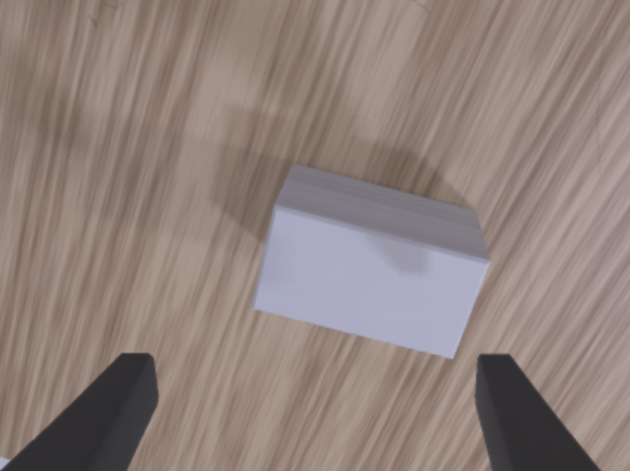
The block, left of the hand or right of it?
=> My answer: right.
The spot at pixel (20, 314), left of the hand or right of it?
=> My answer: left.
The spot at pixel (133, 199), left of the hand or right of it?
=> My answer: left.
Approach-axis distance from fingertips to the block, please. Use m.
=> 0.028 m.
